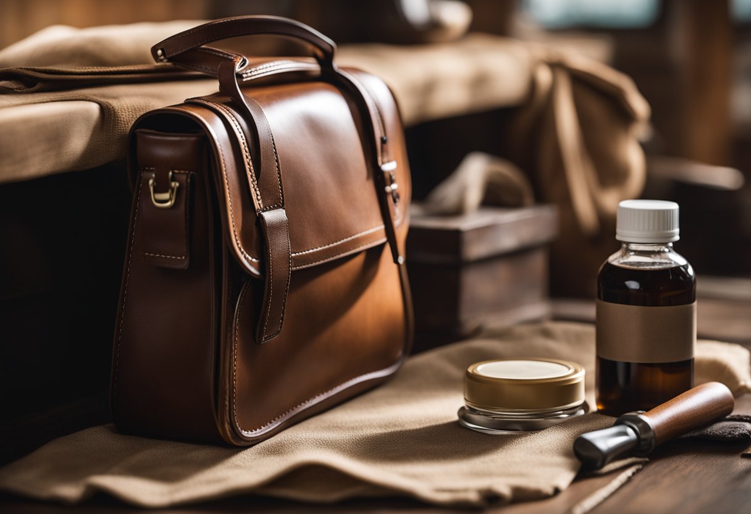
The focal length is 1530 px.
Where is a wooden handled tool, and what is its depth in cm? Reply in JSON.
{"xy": [654, 425], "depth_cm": 96.7}
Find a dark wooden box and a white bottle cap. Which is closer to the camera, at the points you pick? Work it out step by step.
Dark wooden box: pixel (477, 270), depth ~ 133.4 cm
White bottle cap: pixel (647, 221), depth ~ 101.9 cm
Comparison: 101.9 < 133.4
Answer: white bottle cap
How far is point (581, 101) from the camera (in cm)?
166.8
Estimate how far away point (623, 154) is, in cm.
163.2
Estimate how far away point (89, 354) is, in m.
1.075
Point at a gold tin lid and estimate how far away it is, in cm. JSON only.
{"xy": [524, 384], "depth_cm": 101.0}
